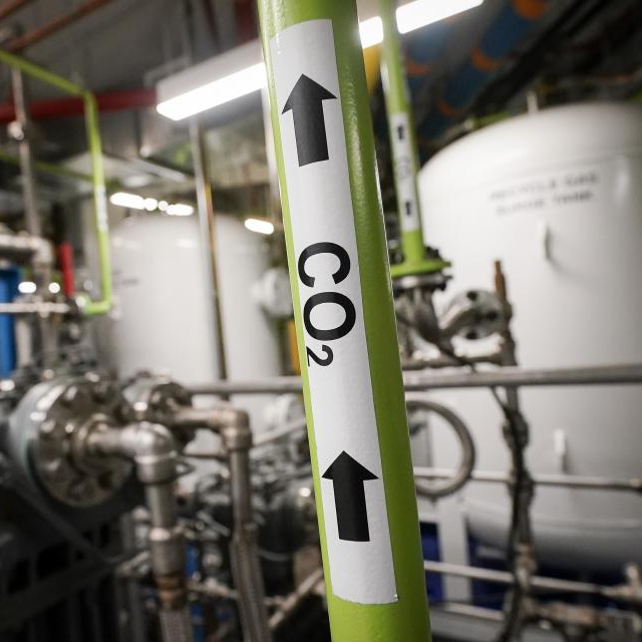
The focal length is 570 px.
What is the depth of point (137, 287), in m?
3.398
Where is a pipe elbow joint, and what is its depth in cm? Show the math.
Pixel: (152, 452)
Edge pixels: (137, 423), (167, 483)
Size in the image = sqrt((167 - 137)**2 + (483 - 423)**2) = 67 px
Physical size ~ 12.1 cm
Depth = focal length * physical size / size in the image = 570 * 12.1 / 67 = 102.9 cm
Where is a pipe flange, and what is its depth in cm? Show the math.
Pixel: (64, 440)
Edge pixels: (42, 383), (94, 506)
Size in the image = sqrt((94 - 42)**2 + (506 - 383)**2) = 134 px
Physical size ~ 26.2 cm
Depth = focal length * physical size / size in the image = 570 * 26.2 / 134 = 111.4 cm
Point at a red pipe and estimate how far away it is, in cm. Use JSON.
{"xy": [39, 109], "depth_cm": 338.5}
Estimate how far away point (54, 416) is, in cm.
109.5
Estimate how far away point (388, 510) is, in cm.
60.0
